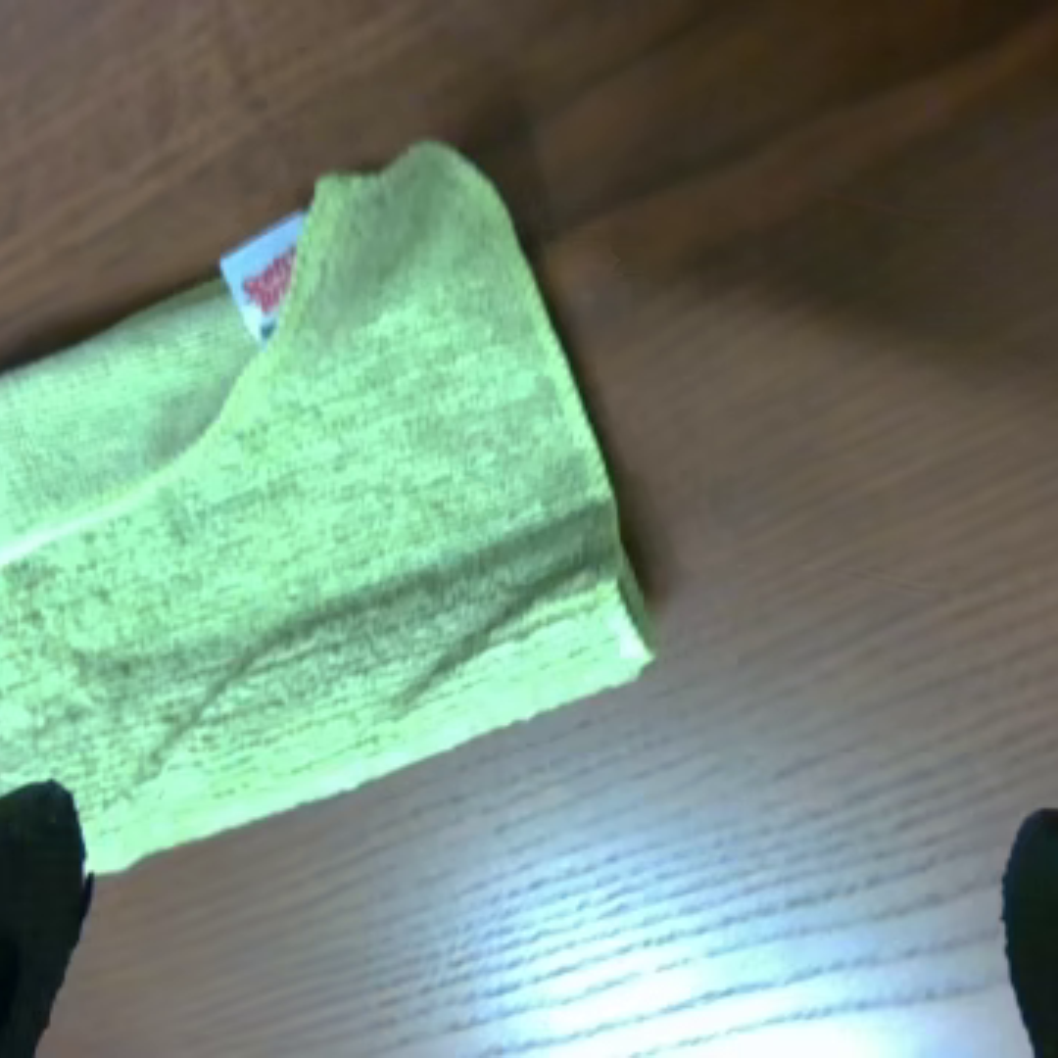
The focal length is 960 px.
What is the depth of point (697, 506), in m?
0.21
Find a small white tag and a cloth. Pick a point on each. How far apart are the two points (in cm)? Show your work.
Small white tag: pixel (260, 265), depth ~ 20.9 cm
Cloth: pixel (207, 568), depth ~ 22.6 cm
Gap across the image ~ 6.9 cm
Depth gap = 22.6 - 20.9 = 1.7 cm
Total distance = sqrt(gap across the image**2 + depth gap**2) = sqrt(6.9**2 + 1.7**2) = 7.1 cm
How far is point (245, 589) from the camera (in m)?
0.22
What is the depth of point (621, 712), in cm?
21.6
